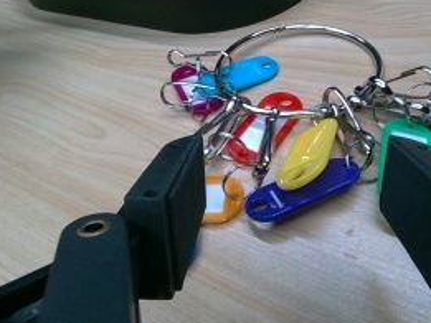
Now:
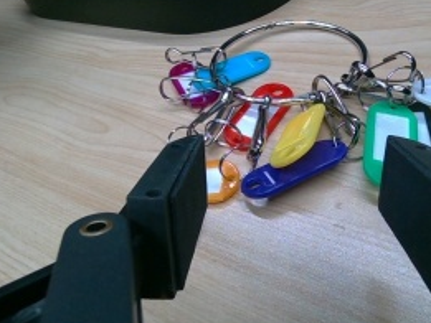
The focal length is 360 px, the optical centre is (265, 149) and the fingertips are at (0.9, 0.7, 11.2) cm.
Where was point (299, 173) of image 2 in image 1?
[309, 196]
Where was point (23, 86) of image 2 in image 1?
[18, 83]
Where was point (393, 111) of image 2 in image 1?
[410, 130]
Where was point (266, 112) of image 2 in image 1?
[274, 126]
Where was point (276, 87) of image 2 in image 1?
[284, 97]
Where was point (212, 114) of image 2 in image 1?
[215, 125]
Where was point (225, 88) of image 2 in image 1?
[230, 96]
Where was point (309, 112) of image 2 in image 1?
[320, 127]
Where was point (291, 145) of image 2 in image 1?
[300, 165]
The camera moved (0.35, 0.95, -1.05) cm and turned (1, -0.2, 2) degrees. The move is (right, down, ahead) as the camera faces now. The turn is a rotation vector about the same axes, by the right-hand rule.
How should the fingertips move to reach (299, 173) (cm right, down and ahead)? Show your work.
Same point in image 1: (309, 196)
Lens distortion: small
Corrected for the turn = (309, 196) rotated by (-1, 0.2, -2) degrees = (312, 201)
Parallax in y = 201 - 173 = 28 px
Pixels from centre = 201 - 149 = 52 px
Depth = (focal length * move down - pixels from centre * move ahead) / parallax = (360 * 0.95 - 52 * (-1.05)) / 28 = (342 - (-54.6)) / 28 = 396.6 / 28 = 14.2 cm
Right of the camera = (x - centre x) * depth / focal length = (299 - 265) * 14.2 / 360 = 1.3 cm
Down from the camera = (y - centre y) * depth / focal length = (173 - 149) * 14.2 / 360 = 0.9 cm
From the fingertips = (right, down, depth) - fingertips = (1.3, 0.9, 14.2) - (0.9, 0.7, 11.2) = (0.4, 0.2, 3.0) cm
Would the fingertips close on that exact spot? no
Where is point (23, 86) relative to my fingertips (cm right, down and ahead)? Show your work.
Same point in image 1: (18, 83)
Lens distortion: small
Corrected for the turn = (18, 83) rotated by (-1, 0.2, -2) degrees = (19, 98)
Parallax in y = 98 - 86 = 12 px
Pixels from centre = 98 - 149 = -51 px
Depth = (focal length * move down - pixels from centre * move ahead) / parallax = (360 * 0.95 - (-51) * (-1.05)) / 12 = (342 - 53.55) / 12 = 288.45 / 12 = 24.0 cm
Right of the camera = (x - centre x) * depth / focal length = (23 - 265) * 24.0 / 360 = -16.1 cm
Down from the camera = (y - centre y) * depth / focal length = (86 - 149) * 24.0 / 360 = -4.2 cm
From the fingertips = (right, down, depth) - fingertips = (-16.1, -4.2, 24.0) - (0.9, 0.7, 11.2) = (-17.0, -4.9, 12.8) cm
Would the fingertips close on that exact spot? no
